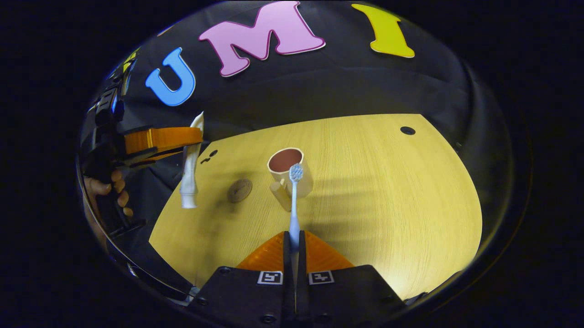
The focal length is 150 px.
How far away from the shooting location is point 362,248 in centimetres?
20.0

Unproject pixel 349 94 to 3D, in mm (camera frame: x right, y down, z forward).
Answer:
(204, -296, 434)

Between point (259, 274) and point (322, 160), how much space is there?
1.196 feet

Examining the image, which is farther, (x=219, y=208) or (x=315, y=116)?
(x=315, y=116)

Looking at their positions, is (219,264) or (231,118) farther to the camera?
(231,118)

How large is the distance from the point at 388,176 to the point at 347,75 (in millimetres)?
378

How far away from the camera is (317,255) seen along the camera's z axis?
0.297ft

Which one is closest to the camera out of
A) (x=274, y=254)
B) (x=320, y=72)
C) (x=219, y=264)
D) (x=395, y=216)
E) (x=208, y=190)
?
(x=274, y=254)

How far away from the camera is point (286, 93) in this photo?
460 millimetres

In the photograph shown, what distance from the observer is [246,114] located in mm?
565

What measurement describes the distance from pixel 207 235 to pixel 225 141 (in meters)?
0.576

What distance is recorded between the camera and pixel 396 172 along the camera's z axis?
28.6 cm

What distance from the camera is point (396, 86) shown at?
0.342 m

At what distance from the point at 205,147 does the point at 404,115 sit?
1.065 metres

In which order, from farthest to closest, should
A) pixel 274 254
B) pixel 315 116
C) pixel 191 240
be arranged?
pixel 315 116, pixel 191 240, pixel 274 254

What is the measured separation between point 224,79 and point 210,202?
495mm

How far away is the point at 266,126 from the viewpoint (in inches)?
24.92

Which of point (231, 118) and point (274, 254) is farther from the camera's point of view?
point (231, 118)

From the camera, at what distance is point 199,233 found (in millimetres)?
334

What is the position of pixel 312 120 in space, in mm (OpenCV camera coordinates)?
(87, -227, 581)

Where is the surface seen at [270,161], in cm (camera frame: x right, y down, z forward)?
(-4.6, -1.8, 31.4)

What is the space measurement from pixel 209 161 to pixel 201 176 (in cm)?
11.1

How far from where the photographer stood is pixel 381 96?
0.404 m
